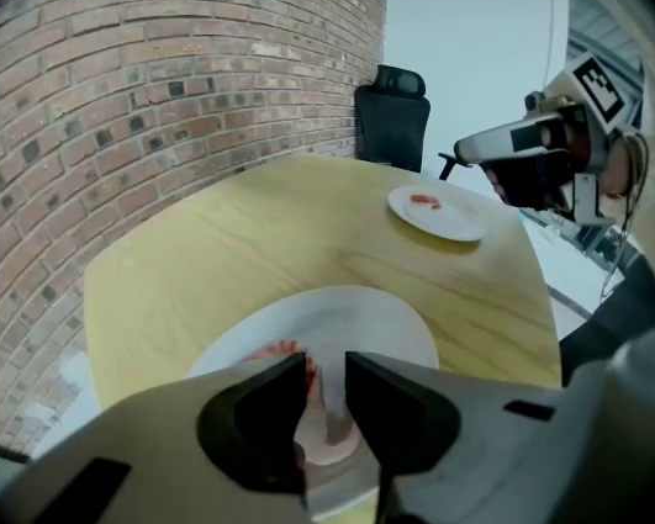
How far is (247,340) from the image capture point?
0.389 ft

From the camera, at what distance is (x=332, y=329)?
12.8 cm

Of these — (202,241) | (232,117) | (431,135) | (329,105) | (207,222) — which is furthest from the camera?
(431,135)

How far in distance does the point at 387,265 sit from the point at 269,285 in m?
0.115

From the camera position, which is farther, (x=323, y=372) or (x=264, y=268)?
(x=264, y=268)

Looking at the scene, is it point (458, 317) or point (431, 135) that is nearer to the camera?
point (458, 317)

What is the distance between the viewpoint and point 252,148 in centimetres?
56.8

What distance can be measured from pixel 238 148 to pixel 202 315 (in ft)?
1.998

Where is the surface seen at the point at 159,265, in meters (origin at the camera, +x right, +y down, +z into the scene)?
(-0.207, 0.005, 0.182)

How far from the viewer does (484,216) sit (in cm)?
25.9

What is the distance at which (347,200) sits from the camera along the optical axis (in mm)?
281

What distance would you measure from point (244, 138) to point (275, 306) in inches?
25.45

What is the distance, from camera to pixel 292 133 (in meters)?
0.676

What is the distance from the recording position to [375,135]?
0.951m

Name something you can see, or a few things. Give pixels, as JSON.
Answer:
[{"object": "brick wall", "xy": [110, 93]}, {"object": "pale pink shrimp", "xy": [329, 433]}]

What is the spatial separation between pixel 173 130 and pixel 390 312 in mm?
629

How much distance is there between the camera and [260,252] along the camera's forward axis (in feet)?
0.644

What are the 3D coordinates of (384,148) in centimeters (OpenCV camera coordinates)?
(34.7, -68.8, 99.8)
